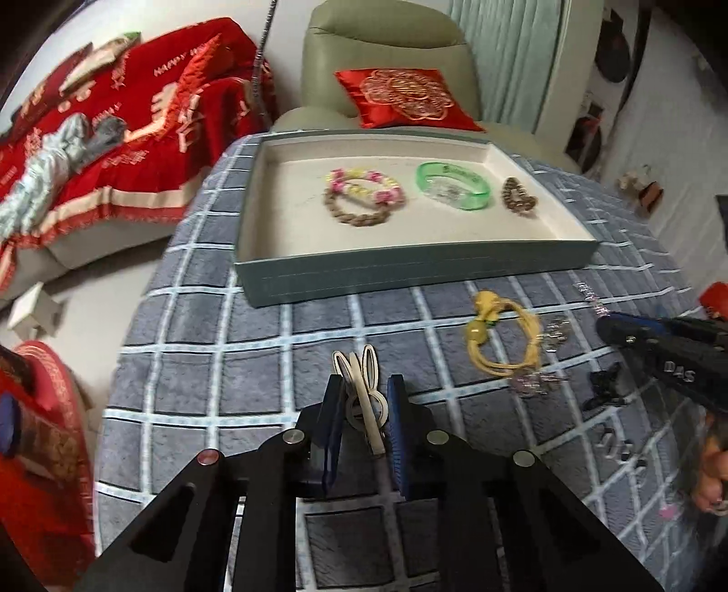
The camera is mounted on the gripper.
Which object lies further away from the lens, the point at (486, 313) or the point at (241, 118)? The point at (241, 118).
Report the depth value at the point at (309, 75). 30.7 inches.
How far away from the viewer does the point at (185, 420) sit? 4.3 inches.
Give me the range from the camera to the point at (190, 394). 4.6 inches.
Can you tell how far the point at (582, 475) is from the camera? 3.9 inches.
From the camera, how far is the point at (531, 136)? 29.7 inches.
